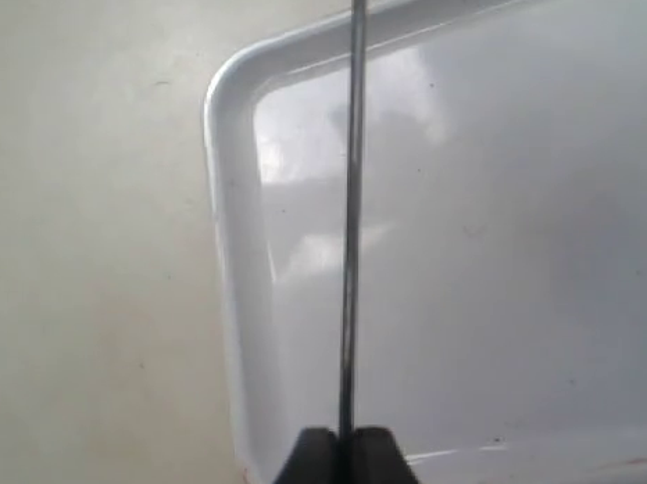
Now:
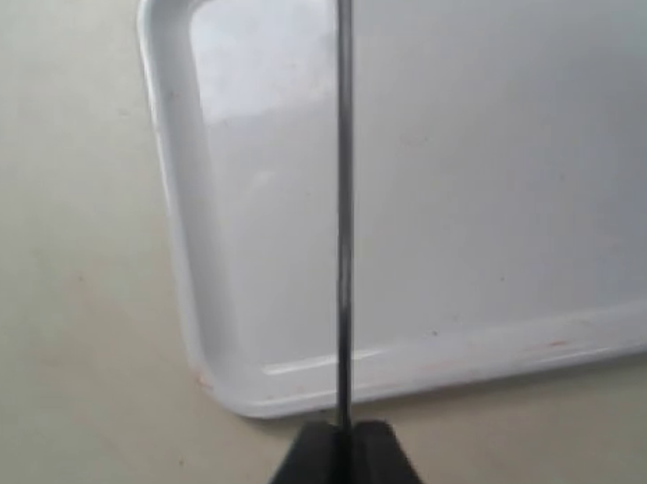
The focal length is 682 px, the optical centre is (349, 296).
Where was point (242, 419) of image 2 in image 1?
out of view
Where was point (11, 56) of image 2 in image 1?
[90, 148]
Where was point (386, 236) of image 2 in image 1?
[444, 330]
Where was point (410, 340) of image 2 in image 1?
[468, 446]
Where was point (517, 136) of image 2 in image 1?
[589, 224]
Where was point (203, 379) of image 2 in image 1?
[248, 478]
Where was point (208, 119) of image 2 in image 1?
[266, 207]
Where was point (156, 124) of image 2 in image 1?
[215, 213]
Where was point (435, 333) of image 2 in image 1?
[496, 440]
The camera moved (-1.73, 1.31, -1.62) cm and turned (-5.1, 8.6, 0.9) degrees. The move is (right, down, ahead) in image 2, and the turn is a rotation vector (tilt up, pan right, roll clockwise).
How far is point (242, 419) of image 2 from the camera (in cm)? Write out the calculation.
Match in image 1: out of view, so can't triangulate
Depth: about 26.6 cm
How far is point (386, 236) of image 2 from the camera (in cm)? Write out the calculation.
Match in image 1: (444, 330)
Lens distortion: small
Without the rotation = (444, 330) rotated by (5.1, -8.6, -0.9) degrees = (341, 268)
Parallax in x = 341 - 386 = -45 px
Pixels from centre = 341 - 349 = -8 px
Depth = (focal length * move right - pixels from centre * move ahead) / parallax = (682 * (-1.73) - (-8) * (-1.62)) / (-45) = (-1179.86 - 12.96) / (-45) = -1192.82 / (-45) = 26.5 cm
